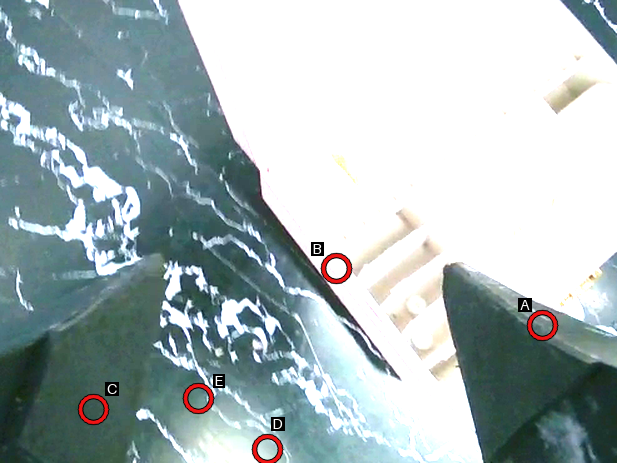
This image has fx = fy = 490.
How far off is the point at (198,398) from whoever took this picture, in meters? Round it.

Approximately 0.34 metres.

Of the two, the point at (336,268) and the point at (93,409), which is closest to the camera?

The point at (93,409) is nearer the lens.

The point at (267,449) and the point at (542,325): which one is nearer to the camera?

That's the point at (542,325).

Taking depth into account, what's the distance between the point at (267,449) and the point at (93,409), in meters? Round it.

About 0.27 metres, straight-line.

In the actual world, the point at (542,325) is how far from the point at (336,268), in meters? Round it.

Somewhere around 0.19 metres.

